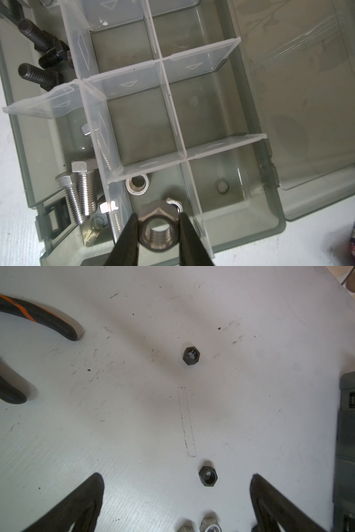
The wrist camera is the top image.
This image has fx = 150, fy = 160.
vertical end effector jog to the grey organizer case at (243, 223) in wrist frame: Down 4.7 centimetres.
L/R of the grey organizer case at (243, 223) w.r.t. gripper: Right.
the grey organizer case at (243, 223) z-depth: 14.3 centimetres.
